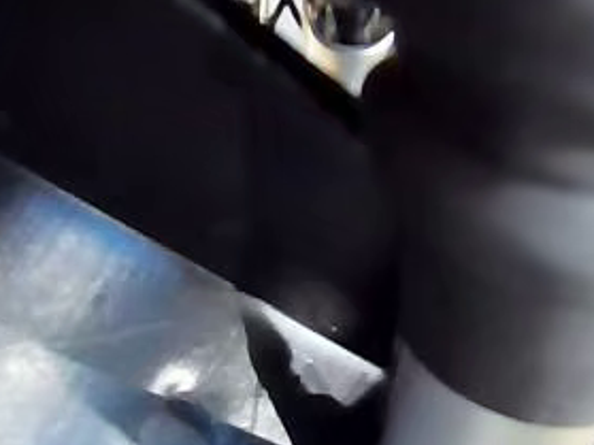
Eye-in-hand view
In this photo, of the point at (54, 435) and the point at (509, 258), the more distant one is the point at (54, 435).
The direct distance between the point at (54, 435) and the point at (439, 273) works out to 0.092 m.
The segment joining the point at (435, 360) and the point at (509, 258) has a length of 0.022 m.
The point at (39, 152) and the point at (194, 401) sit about 0.058 m from each other.
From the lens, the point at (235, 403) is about 0.131 m away.
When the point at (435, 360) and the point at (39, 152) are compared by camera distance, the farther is the point at (39, 152).
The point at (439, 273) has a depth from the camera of 0.071 m.
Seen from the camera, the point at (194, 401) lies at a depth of 0.132 m.
